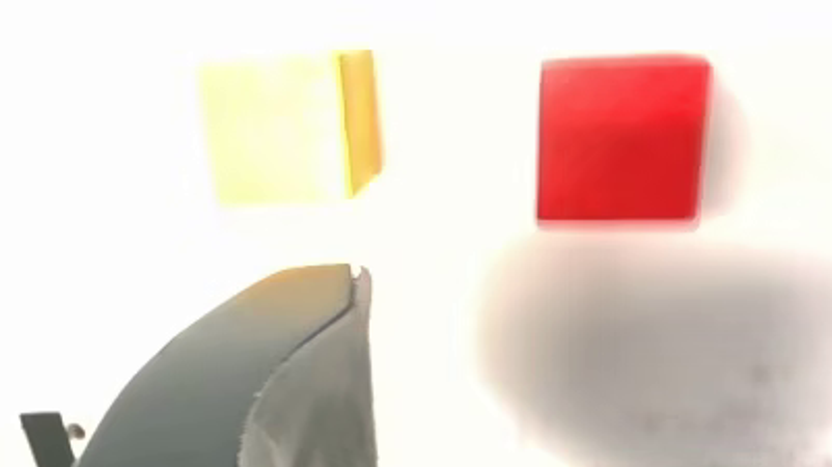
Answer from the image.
1. Tapping the red cube located at [621, 119] on its left side as the camera sees it: will that move the red cube located at [621, 119] away from the yellow cube located at [289, 121]?
(A) no
(B) yes
B
2. If a reach ended at the red cube located at [621, 119] instead of the yellow cube located at [289, 121], which way must the arm go to fix it, left or right?
(A) left
(B) right
A
